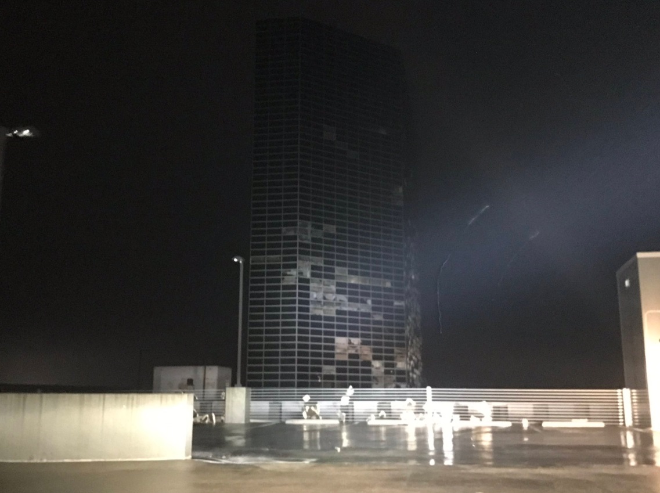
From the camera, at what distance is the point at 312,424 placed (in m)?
23.5

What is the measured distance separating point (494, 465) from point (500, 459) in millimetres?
1012

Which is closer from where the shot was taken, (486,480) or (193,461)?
(486,480)

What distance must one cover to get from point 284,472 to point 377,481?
1591 millimetres

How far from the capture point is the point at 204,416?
24469mm

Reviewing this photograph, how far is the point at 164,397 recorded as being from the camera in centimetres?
1105

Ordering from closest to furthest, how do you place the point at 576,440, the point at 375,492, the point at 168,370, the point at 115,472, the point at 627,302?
1. the point at 375,492
2. the point at 115,472
3. the point at 576,440
4. the point at 627,302
5. the point at 168,370

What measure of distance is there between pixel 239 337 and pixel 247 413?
4.01m

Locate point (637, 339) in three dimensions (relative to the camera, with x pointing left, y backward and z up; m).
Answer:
(-10.76, -21.84, -3.27)

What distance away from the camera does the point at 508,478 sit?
882 centimetres

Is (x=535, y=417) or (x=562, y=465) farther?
(x=535, y=417)

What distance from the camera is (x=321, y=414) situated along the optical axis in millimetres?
27969

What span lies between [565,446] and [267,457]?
266 inches

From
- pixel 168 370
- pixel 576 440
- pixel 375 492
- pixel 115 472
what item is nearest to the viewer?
pixel 375 492

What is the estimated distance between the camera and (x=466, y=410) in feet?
88.6

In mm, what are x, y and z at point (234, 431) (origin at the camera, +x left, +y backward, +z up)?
(2941, -19297, -5702)

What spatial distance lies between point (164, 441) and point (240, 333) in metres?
17.1

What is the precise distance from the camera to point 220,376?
42.9m

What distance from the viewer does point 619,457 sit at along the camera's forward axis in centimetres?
1141

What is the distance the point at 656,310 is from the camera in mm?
19562

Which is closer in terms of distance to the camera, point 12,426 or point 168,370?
point 12,426

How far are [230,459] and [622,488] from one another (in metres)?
6.40

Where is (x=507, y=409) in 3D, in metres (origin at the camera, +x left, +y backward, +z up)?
(-7.48, -26.41, -6.90)
